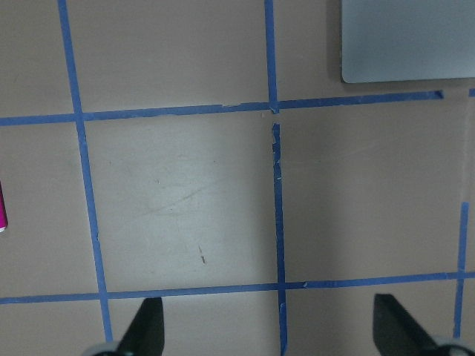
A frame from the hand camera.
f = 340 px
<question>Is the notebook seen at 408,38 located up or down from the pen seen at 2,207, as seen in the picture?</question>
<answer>Up</answer>
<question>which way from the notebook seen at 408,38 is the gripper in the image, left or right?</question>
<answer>Left</answer>
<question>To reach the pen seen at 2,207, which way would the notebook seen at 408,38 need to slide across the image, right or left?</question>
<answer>Left</answer>
